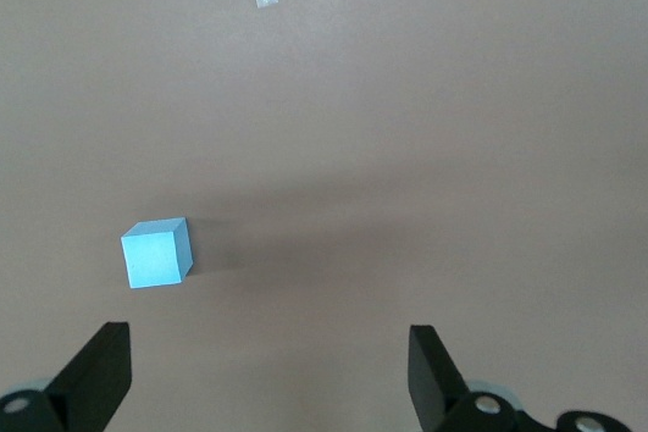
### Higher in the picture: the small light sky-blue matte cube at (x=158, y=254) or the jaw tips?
The small light sky-blue matte cube at (x=158, y=254).

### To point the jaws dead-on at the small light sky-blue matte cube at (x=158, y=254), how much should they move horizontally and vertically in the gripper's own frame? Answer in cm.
Left by 15.1 cm / down by 8.0 cm.

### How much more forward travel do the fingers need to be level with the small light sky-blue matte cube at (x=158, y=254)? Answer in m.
0.358 m.

